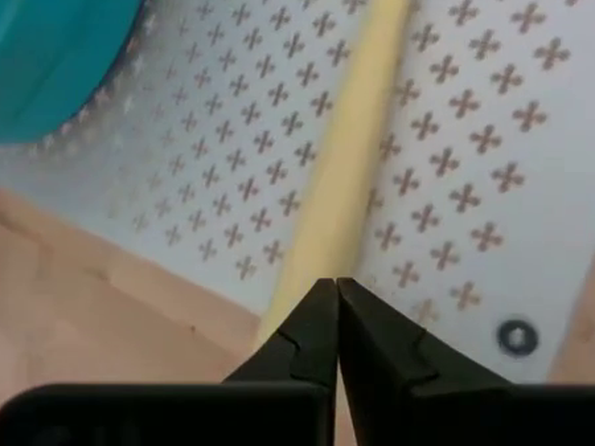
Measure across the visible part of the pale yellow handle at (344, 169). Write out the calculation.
Real span: about 1.6 cm
Opposite edges: (317, 160), (373, 179)
Span in the image = sqrt((373 - 317)^2 + (179 - 160)^2) = 59 px
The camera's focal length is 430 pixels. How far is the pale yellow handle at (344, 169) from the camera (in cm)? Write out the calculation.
Distance = focal length * real span / span in the image = 430 * 1.6 / 59 = 11.7 cm
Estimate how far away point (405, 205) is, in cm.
11.9
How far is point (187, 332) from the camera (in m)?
0.316
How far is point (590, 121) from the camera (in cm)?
10.1
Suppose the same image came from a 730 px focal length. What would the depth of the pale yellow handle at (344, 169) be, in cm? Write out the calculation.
Distance = focal length * real span / span in the image = 730 * 1.6 / 59 = 19.8 cm
